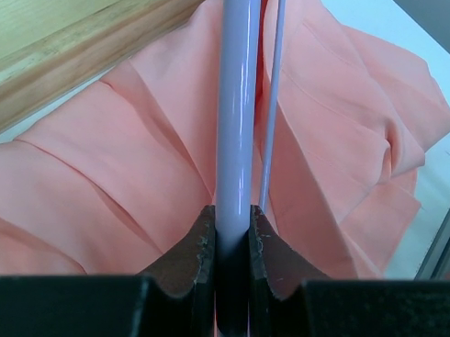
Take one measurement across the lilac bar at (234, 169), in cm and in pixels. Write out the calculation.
True span ≈ 1.1 cm
Endpoints: (216, 168), (250, 170)
Apparent span = sqrt((250 - 216)^2 + (170 - 168)^2) = 34 px
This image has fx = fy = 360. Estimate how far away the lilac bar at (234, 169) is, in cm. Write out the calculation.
Distance = focal length * true span / apparent span = 360 * 1.1 / 34 = 11.6 cm
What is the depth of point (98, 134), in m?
0.26
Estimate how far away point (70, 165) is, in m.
0.24
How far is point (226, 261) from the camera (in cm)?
11.4
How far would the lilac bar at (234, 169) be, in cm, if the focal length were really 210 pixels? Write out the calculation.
Distance = focal length * true span / apparent span = 210 * 1.1 / 34 = 6.8 cm
